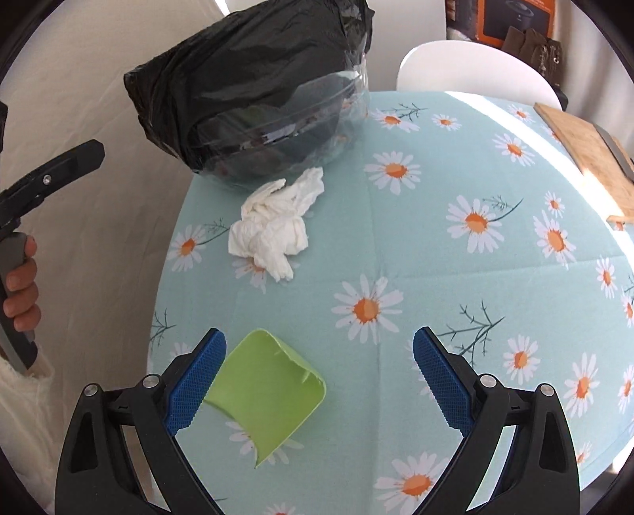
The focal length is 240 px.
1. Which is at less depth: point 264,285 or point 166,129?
point 166,129
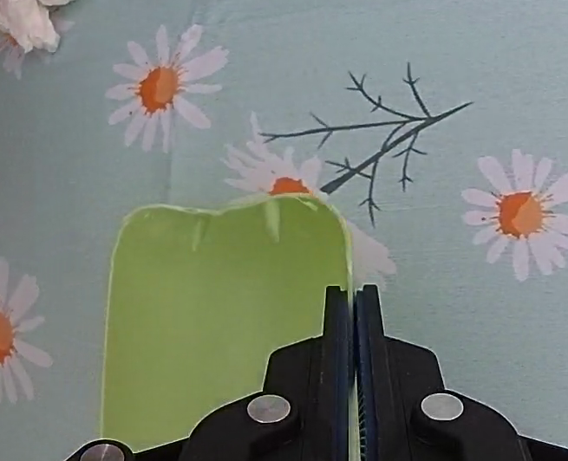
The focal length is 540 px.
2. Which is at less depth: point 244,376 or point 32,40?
point 244,376
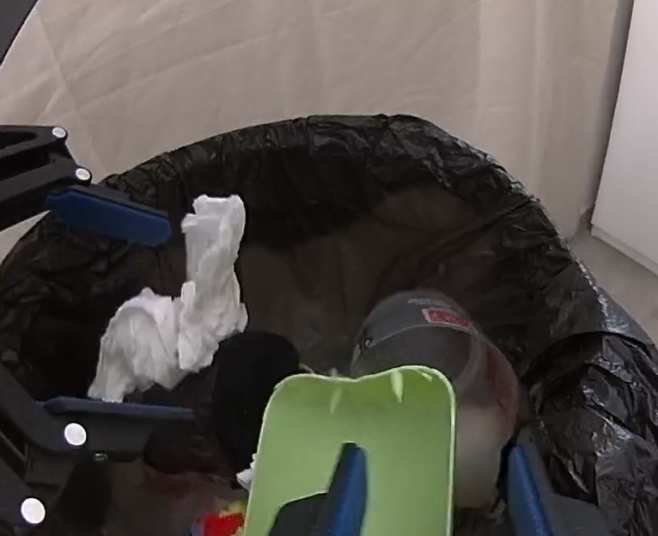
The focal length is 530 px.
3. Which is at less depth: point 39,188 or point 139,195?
point 39,188
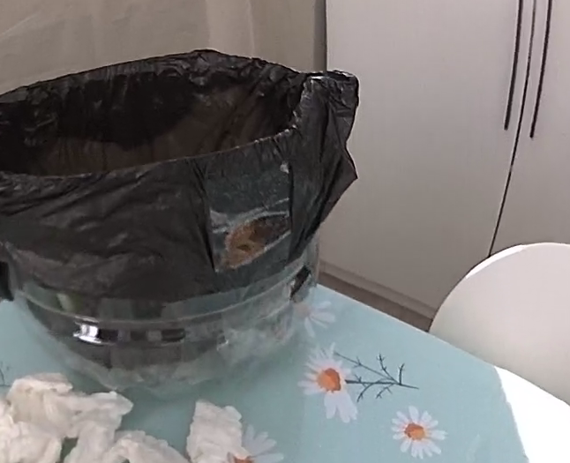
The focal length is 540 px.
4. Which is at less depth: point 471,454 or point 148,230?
point 148,230
